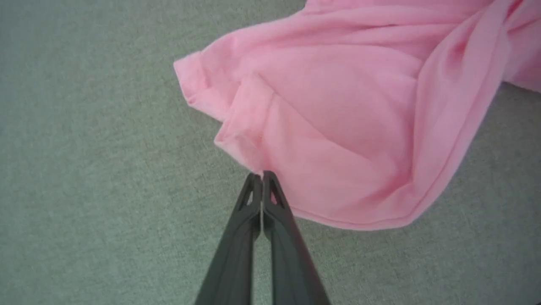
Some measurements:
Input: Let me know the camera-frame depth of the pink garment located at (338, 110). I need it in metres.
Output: 0.139 metres
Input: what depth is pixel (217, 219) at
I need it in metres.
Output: 0.135 metres
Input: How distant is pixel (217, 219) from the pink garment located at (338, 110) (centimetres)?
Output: 10.7 centimetres
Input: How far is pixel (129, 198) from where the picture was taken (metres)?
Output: 0.141 metres
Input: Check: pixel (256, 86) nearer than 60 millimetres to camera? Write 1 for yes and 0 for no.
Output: 0
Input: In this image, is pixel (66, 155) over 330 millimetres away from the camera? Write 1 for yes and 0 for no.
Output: 0
